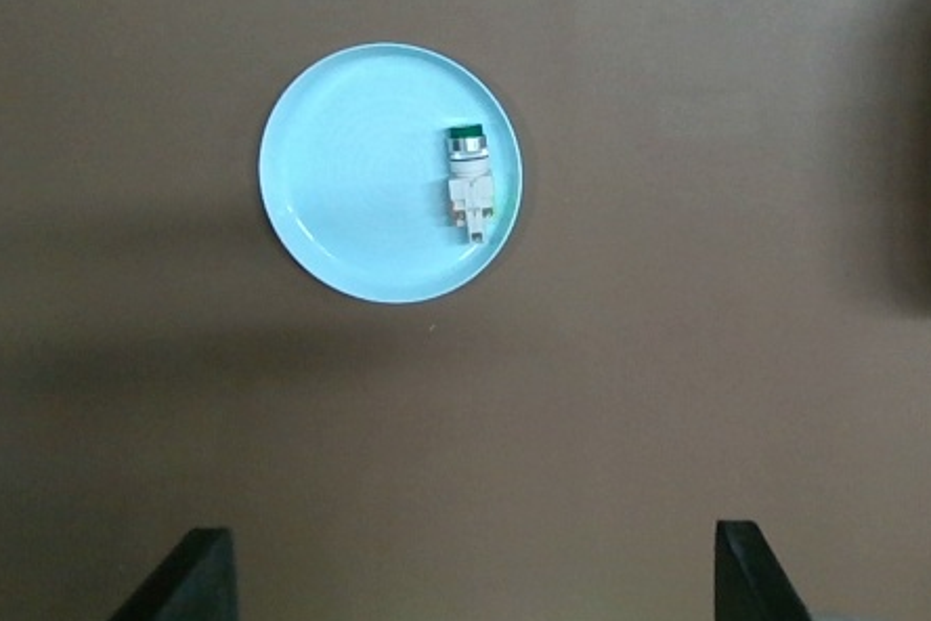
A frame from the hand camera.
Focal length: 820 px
> To reach the light blue plate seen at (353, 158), how far do I go left or right, up or down, forward or back in mm?
118 millimeters to the left, 81 millimeters up and 426 millimeters forward
